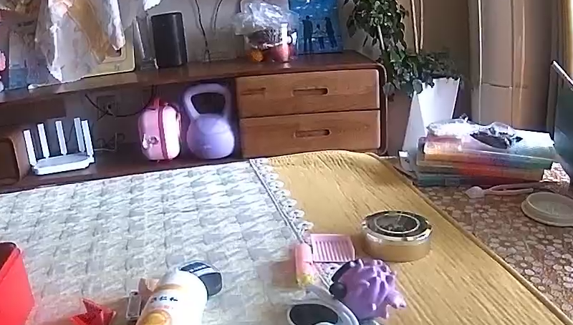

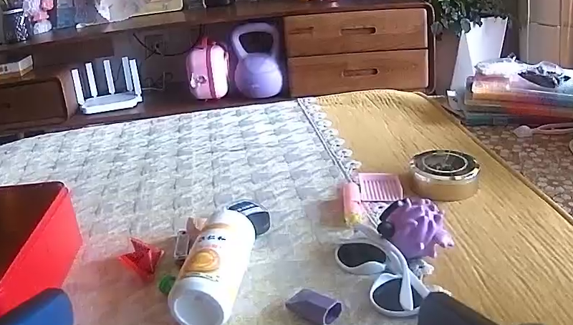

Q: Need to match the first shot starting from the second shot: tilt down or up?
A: up
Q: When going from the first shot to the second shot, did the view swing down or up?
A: down
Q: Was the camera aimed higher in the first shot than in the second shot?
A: yes
